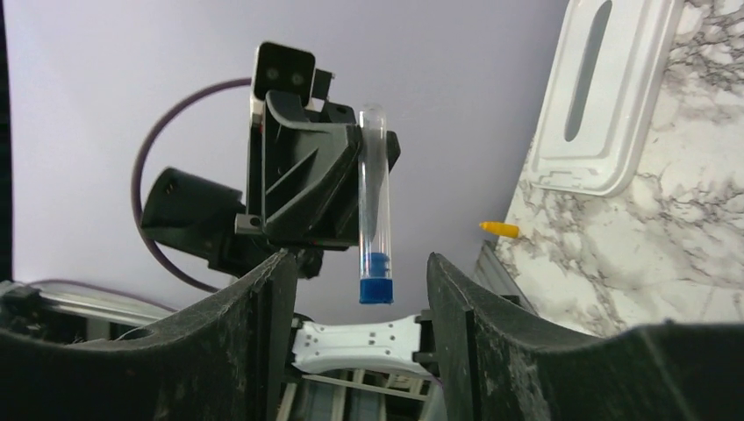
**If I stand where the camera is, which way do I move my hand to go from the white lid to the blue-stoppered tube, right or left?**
left

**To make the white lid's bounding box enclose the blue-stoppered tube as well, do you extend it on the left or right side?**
left

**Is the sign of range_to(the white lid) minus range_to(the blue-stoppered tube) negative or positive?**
positive

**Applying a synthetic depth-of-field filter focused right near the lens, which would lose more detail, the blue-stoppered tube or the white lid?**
the white lid

